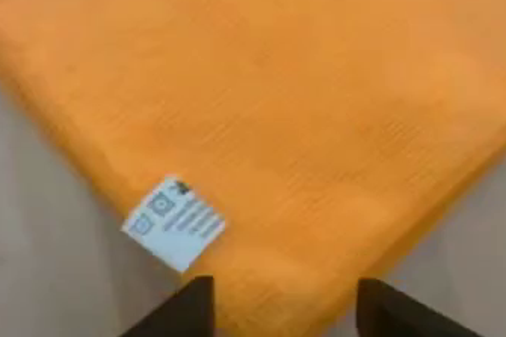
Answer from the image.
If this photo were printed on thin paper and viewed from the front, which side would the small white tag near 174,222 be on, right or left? Left
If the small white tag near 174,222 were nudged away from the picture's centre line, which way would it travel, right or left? Left
